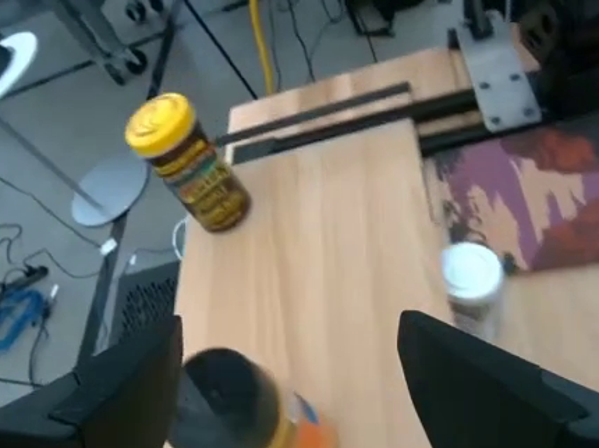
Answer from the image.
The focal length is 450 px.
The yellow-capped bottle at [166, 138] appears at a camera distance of 29 cm.
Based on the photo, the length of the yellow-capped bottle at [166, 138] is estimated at 11 cm.
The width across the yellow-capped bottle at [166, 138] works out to 4 cm.
